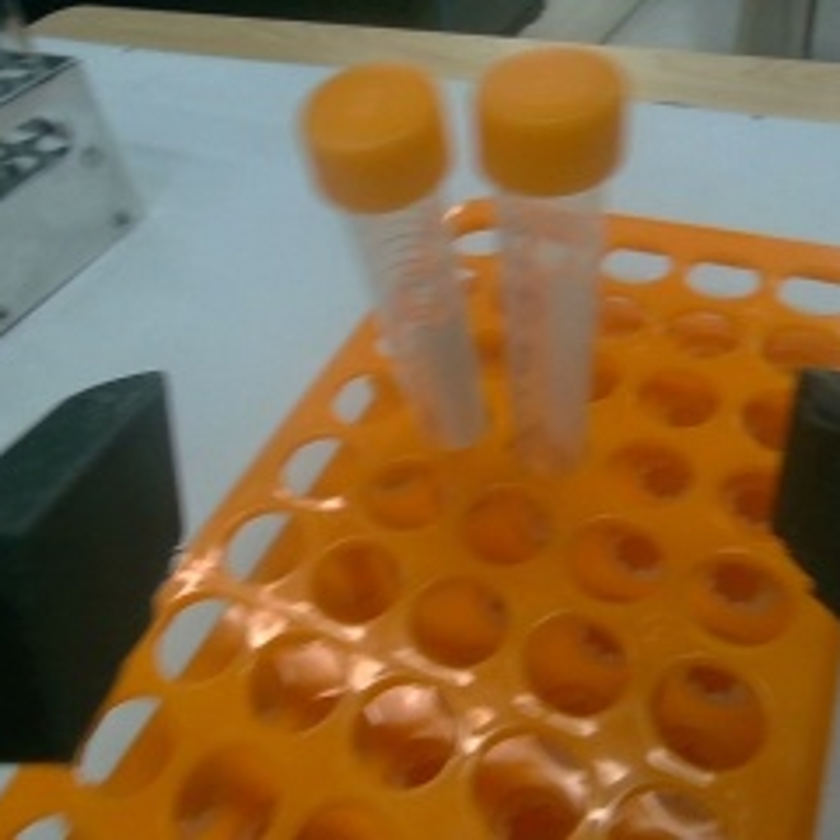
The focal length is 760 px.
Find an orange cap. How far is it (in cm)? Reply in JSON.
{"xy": [551, 103], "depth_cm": 9.8}
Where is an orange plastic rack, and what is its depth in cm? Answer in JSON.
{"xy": [470, 649], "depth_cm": 13.8}
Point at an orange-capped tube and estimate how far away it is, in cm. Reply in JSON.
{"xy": [376, 113], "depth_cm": 10.4}
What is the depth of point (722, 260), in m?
0.198
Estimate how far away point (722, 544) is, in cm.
14.1
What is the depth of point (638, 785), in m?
0.117
